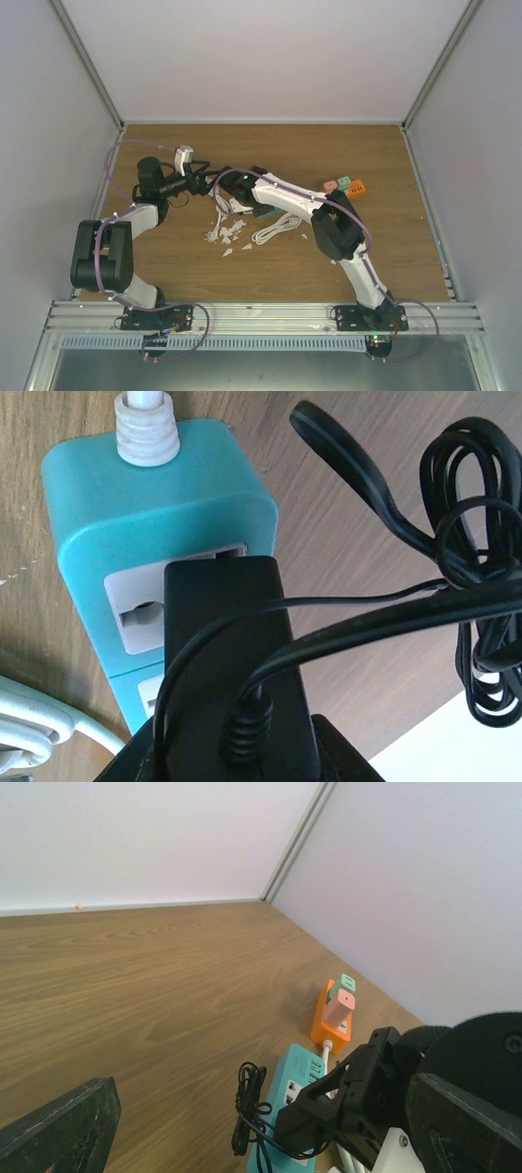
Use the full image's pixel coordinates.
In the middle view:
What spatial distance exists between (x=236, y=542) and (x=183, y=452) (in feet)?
0.07

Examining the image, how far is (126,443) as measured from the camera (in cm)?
8.5

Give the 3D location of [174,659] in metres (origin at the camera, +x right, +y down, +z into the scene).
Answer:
(-0.014, 0.012, 0.067)

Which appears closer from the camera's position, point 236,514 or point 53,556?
point 236,514

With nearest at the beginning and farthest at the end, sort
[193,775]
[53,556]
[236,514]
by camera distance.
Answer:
[193,775]
[236,514]
[53,556]

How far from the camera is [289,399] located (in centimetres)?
10.9

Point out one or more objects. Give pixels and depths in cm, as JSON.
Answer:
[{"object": "teal power strip", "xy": [161, 485], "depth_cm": 8.3}, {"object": "black power adapter", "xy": [230, 674], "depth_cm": 7.3}]

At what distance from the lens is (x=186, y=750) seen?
6.5 cm

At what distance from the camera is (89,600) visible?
0.285 feet

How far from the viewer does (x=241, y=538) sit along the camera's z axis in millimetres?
92

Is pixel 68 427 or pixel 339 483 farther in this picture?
pixel 339 483

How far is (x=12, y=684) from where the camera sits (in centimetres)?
13.6

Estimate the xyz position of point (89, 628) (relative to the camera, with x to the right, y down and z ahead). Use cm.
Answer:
(-3.9, 1.0, 9.3)

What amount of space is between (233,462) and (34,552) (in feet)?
0.21

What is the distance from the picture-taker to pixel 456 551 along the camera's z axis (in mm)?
77

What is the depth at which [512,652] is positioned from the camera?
0.07 meters

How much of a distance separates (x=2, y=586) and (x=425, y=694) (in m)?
0.39

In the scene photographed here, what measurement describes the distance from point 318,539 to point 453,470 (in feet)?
0.28
